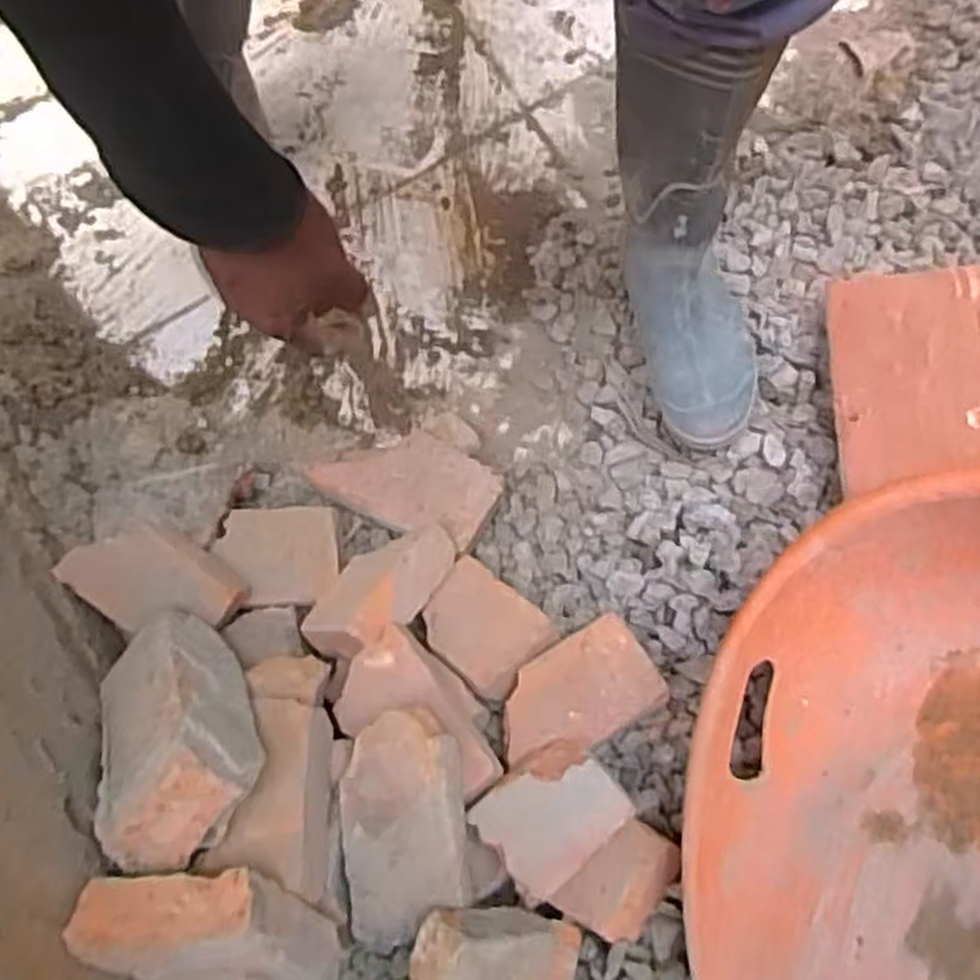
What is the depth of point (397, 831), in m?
0.633
